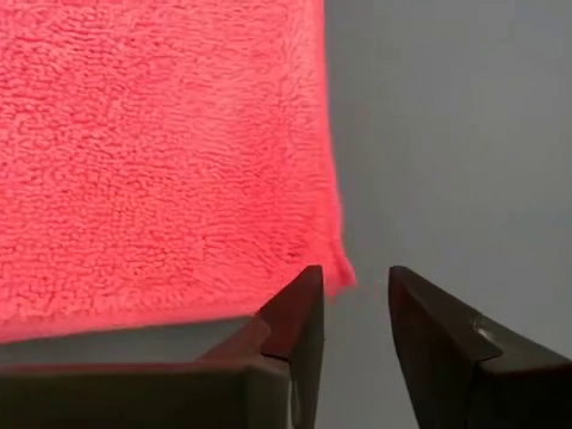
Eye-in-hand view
farther of pixel x=513, y=187 and pixel x=441, y=354 - pixel x=513, y=187
pixel x=134, y=352 distance to camera - 121 mm
farther of pixel x=487, y=80 and pixel x=275, y=275 - pixel x=487, y=80
real distance pixel x=275, y=275 to pixel x=536, y=79 - 199 mm
dist pixel x=134, y=352 to pixel x=540, y=167 - 221 mm
measured distance pixel x=487, y=80 to pixel x=513, y=187 - 59 mm
camera range to pixel x=540, y=167 - 207 mm
pixel x=536, y=79 z-depth - 213 mm
